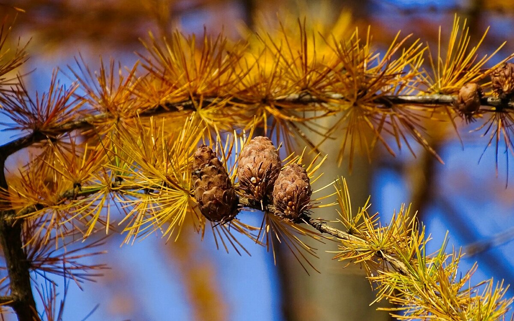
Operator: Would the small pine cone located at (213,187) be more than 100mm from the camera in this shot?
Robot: yes
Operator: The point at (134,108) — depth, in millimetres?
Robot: Estimated at 367mm.
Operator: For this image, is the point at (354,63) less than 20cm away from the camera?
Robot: no
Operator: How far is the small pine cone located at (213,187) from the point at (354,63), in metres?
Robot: I'd say 0.120m.
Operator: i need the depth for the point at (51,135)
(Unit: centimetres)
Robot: Looks like 36.2cm.
